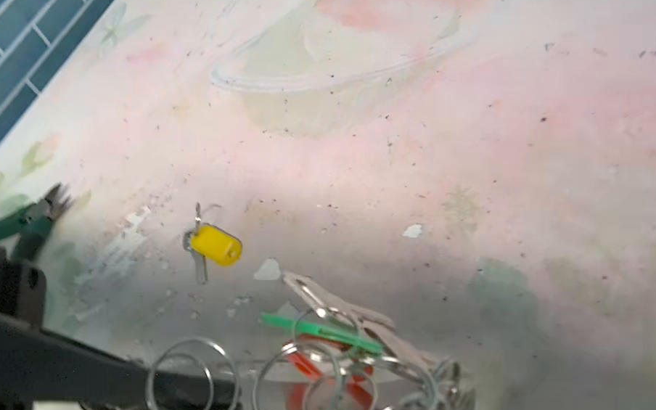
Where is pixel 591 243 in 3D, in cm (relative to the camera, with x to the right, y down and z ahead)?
(13.5, 2.0, 29.1)

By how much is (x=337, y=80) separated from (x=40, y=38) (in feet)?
1.686

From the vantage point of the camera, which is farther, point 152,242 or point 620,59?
point 152,242

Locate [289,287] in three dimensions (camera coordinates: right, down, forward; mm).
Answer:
(-28, 53, 330)

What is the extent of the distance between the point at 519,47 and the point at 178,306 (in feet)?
0.991

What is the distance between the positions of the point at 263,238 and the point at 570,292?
188 millimetres

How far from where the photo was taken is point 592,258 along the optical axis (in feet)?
0.941

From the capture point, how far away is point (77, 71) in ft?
2.040

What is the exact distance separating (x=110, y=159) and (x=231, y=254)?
0.210 meters

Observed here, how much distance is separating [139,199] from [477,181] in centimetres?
28.0

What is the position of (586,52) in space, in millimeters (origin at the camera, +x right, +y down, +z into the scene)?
(164, -93, 366)

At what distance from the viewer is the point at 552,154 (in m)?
0.329

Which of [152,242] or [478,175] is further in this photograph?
[152,242]

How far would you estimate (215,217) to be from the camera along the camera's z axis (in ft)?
1.266

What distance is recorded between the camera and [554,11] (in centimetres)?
39.6

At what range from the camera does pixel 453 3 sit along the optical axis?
43.6 centimetres

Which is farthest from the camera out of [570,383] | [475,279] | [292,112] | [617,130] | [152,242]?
[292,112]

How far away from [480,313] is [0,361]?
0.246 meters

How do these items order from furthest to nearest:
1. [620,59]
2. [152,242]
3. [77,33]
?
[77,33], [152,242], [620,59]

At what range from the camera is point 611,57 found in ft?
1.174

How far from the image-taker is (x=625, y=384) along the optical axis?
0.250 metres

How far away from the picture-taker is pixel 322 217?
0.354m

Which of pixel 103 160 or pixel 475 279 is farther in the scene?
pixel 103 160
